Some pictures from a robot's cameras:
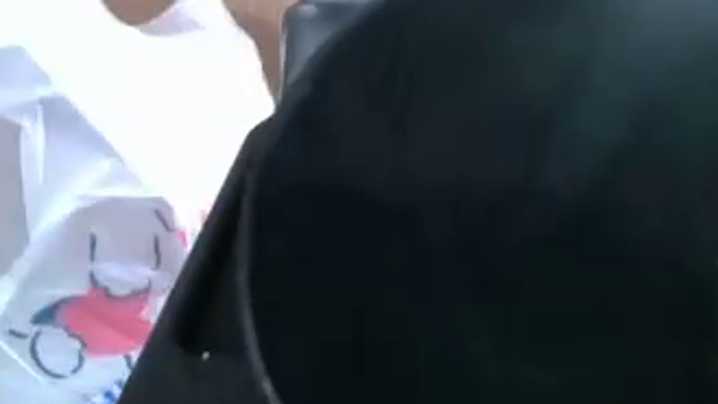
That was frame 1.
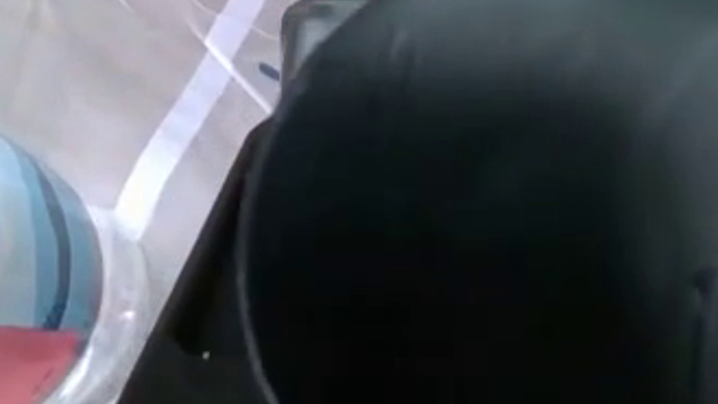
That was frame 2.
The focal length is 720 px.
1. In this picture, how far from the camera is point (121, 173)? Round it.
approximately 18 centimetres
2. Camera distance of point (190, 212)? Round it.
approximately 17 centimetres
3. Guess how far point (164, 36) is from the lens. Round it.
approximately 18 centimetres
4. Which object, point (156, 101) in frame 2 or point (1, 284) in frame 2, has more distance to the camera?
point (156, 101) in frame 2
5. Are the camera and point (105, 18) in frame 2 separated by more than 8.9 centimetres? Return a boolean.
true
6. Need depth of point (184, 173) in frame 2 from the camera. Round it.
approximately 18 centimetres
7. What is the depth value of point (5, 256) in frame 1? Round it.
approximately 34 centimetres
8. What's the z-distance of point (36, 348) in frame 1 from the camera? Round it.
approximately 32 centimetres
